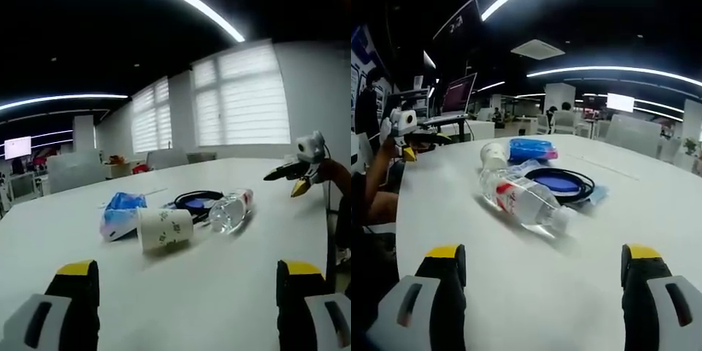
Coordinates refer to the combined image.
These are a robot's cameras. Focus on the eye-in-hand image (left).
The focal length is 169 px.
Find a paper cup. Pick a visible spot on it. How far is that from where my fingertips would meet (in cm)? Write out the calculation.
Where the fingertips would meet: pixel (190, 250), depth ~ 12.4 cm
Paper cup: pixel (165, 229), depth ~ 24.0 cm
Forward = object depth - fingertip depth = 24.0 - 12.4 = 11.6 cm
Right of the fingertips ~ -3.9 cm
Down from the fingertips ~ 1.4 cm
Total distance = sqrt(forward**2 + right**2 + down**2) = sqrt(11.6**2 + (-3.9)**2 + 1.4**2) = 12.3 cm
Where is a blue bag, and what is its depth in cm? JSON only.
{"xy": [118, 214], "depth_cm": 27.8}
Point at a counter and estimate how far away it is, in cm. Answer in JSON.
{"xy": [138, 302], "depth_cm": 14.9}
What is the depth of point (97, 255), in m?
0.236
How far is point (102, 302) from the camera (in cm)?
14.1
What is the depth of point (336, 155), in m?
1.556
